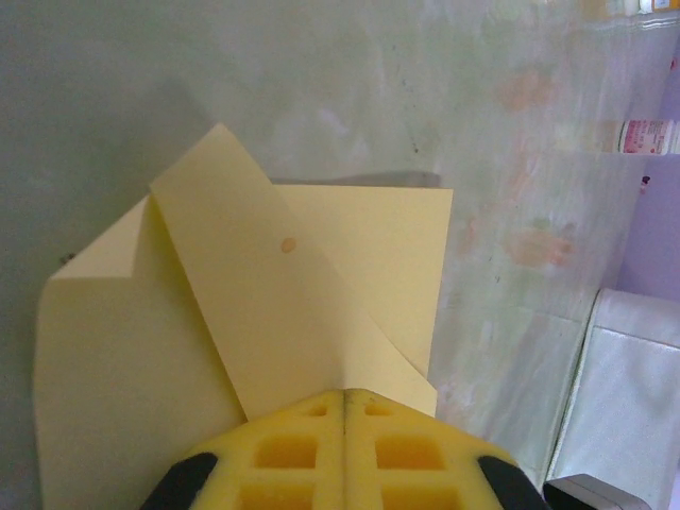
In this photo, of pixel (672, 125) and pixel (304, 150), the one closer to the camera is pixel (304, 150).
The camera is separated from pixel (464, 149) by 12.6 centimetres.
Seen from the camera, pixel (508, 362) lies at a depth of 21.4 centimetres.
The distance of pixel (673, 282) from pixel (672, 125) is about 35.4 centimetres.
